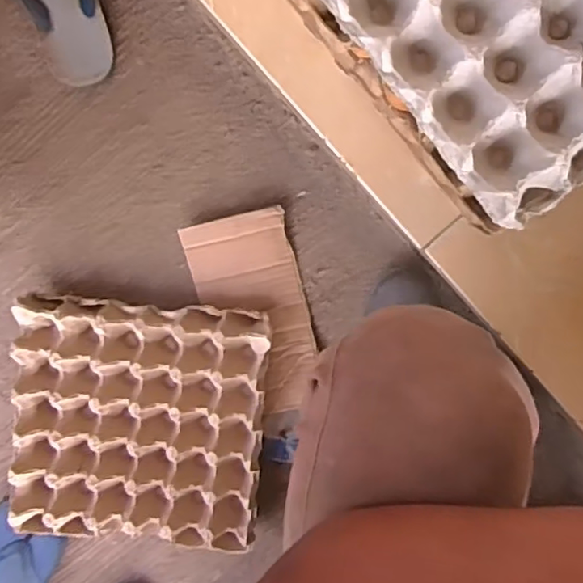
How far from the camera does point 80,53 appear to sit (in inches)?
27.63

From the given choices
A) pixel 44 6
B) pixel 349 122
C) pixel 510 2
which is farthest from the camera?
pixel 44 6

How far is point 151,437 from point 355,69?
0.516m

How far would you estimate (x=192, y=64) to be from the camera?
0.701 metres

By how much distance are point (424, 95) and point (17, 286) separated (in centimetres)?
58.4

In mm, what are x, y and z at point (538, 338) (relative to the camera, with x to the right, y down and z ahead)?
(258, 49, 590)

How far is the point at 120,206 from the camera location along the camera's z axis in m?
0.745

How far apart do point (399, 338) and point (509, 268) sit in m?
0.340

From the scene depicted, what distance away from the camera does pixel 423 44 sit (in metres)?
0.426

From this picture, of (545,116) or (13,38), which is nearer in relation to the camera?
(545,116)

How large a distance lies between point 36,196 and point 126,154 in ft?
0.415

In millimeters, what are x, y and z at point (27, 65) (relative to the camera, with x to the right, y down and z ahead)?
(-316, -273, 724)

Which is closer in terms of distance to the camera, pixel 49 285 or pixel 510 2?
pixel 510 2

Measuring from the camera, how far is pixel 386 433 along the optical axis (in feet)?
0.858

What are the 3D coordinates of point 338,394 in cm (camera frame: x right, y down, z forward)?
(2.3, 4.9, 28.1)

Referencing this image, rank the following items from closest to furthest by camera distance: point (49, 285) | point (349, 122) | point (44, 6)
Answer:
point (349, 122) → point (44, 6) → point (49, 285)

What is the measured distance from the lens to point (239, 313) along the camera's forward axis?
713 millimetres

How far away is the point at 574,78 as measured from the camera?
15.49 inches

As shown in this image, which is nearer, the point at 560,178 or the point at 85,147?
the point at 560,178

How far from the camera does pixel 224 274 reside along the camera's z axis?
724 mm

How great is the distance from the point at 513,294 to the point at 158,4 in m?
0.529

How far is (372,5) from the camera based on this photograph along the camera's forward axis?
43.3cm

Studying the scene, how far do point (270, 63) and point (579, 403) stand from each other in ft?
1.553
